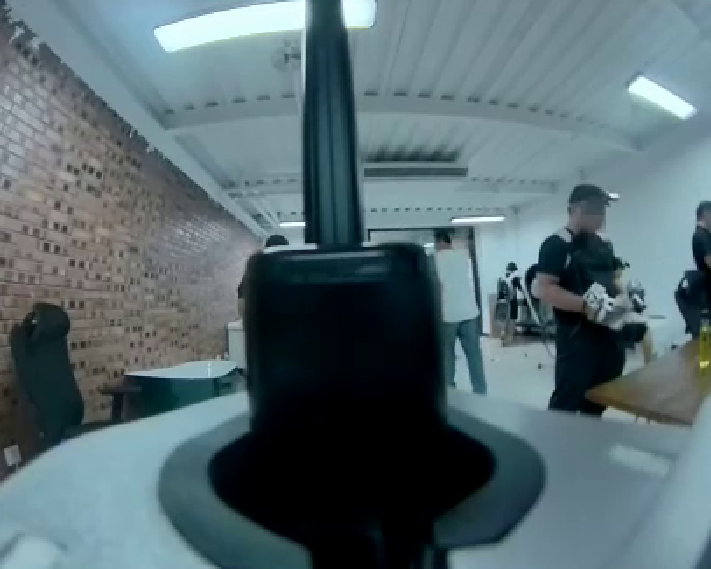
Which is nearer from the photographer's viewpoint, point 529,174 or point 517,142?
point 517,142

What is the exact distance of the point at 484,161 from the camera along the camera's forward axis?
3035mm

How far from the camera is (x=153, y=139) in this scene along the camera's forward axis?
1546 mm

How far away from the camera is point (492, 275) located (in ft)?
14.659

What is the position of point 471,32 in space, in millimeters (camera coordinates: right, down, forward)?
(807, -1619, 1212)

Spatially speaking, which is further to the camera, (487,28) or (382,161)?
(382,161)

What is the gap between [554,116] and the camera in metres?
1.997

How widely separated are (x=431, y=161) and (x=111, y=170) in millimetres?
3204

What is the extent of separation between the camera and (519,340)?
4425mm

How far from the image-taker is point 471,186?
3540mm

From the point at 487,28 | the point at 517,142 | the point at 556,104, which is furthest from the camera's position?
the point at 517,142

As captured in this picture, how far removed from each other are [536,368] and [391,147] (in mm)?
3189

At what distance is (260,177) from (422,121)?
2.062 meters

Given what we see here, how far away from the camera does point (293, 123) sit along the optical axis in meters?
2.081

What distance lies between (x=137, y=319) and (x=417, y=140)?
303.1 centimetres

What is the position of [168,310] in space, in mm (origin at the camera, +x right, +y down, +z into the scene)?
(-1566, 254, 1927)

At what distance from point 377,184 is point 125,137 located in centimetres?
250.2

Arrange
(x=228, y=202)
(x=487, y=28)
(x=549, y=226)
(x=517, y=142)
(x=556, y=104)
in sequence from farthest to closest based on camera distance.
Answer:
(x=549, y=226) → (x=228, y=202) → (x=517, y=142) → (x=556, y=104) → (x=487, y=28)

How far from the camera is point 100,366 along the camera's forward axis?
115.5cm

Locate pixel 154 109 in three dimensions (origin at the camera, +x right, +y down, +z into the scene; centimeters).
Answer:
(-166.7, -144.0, 155.2)

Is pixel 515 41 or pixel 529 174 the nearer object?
pixel 515 41

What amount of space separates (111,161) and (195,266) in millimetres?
1340

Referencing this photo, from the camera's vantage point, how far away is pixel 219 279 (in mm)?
2939
